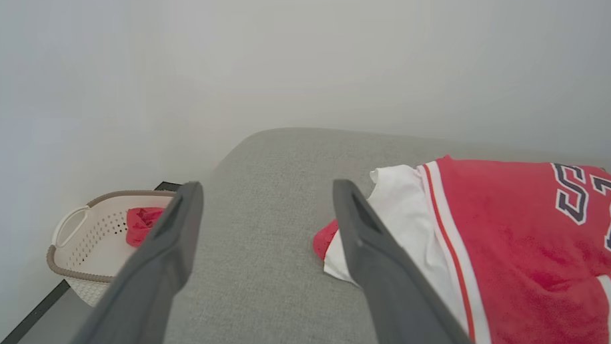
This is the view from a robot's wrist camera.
Question: Quick one: depth of the garment at column 514, row 251, in metres? Digits only.
Answer: 0.251

Question: Estimate the distance between the camera and the point at column 43, row 96. I need it in metres. Digits only.
Answer: 0.561

Question: Say whether the point at column 304, row 53 is located less than 1.3 m from the camera that shot this. Answer yes or no.
Answer: yes

Question: depth of the basket at column 87, row 238
I need it in metres. Digits only.
Answer: 0.696

Question: Give me the range from the camera to the point at column 426, row 261. I need it in metres. Digits only.
Answer: 0.261

Question: Of the two, the point at column 301, row 137 and the point at column 553, row 150, which one is farther back?
Answer: point at column 553, row 150

Question: What depth does the camera see the point at column 581, row 234 at, in metres? Digits only.
Answer: 0.255

Question: What's the camera's distance to the point at column 471, row 218, in metres? Digits only.
Answer: 0.270

